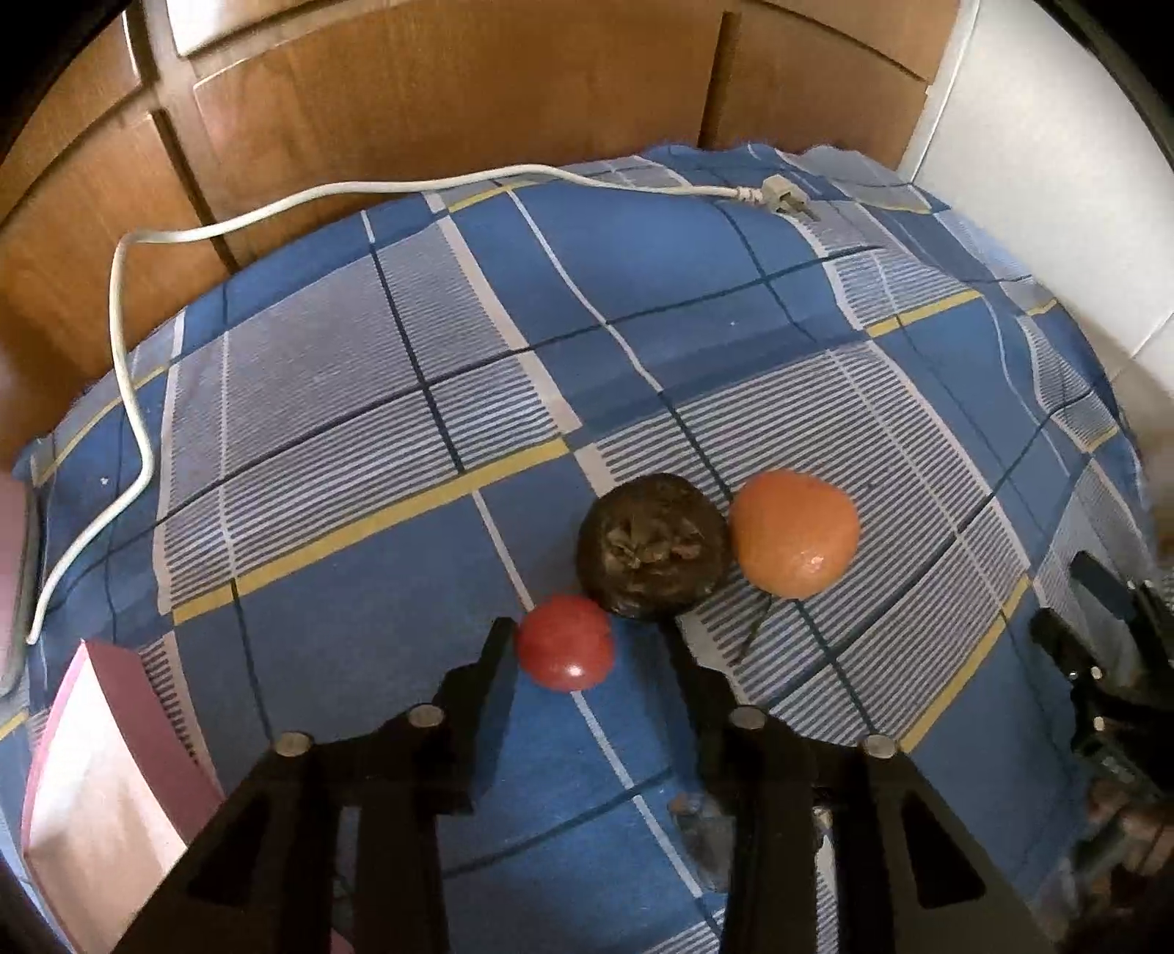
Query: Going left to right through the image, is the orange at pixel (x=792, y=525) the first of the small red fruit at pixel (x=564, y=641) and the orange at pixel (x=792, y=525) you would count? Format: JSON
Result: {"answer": "no"}
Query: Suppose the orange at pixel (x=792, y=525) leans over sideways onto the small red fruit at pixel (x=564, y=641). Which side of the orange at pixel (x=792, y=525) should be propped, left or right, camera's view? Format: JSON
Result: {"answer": "left"}
